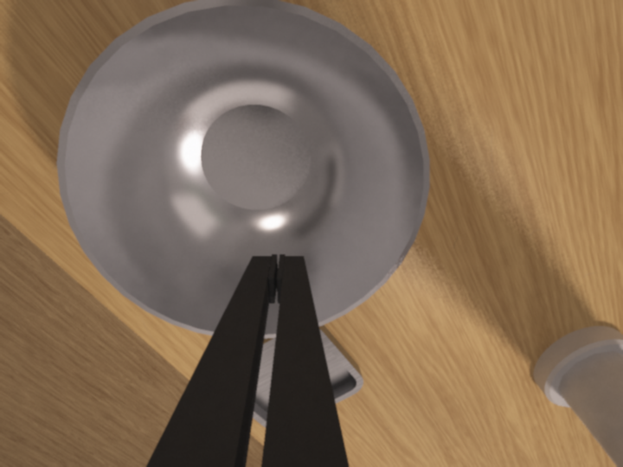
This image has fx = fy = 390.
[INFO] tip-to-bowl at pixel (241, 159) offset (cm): left 3.1, up 0.3, forward 11.9
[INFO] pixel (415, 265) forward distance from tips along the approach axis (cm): 14.0
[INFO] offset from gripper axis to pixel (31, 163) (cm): left 15.3, up 0.4
